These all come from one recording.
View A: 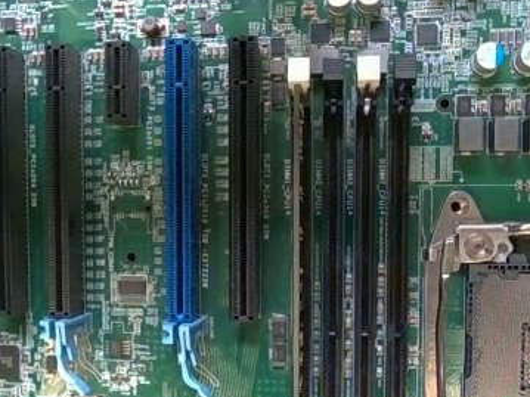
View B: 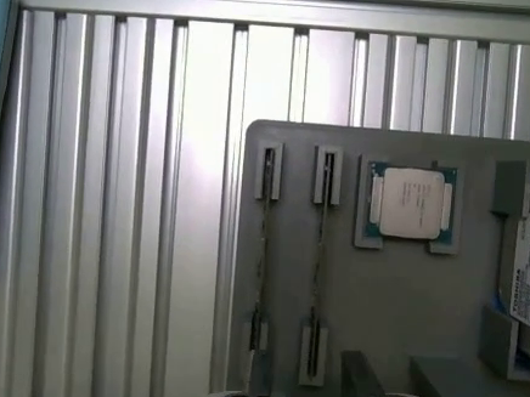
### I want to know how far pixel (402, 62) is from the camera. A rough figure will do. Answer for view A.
17 cm.

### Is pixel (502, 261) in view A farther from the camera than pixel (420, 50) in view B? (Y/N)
N.

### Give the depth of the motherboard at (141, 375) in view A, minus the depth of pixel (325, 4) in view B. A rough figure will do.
-12 cm.

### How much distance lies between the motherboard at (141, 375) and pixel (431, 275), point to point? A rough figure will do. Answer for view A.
10 cm.

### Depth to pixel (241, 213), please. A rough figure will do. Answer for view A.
19 cm.

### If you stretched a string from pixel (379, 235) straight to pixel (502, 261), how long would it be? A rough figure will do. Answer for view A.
4 cm.

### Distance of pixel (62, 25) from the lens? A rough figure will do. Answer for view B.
32 cm.

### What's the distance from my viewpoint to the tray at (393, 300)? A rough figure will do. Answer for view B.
31 cm.

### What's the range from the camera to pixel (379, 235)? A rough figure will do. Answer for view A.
19 cm.

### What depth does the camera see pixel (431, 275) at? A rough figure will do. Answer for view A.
18 cm.

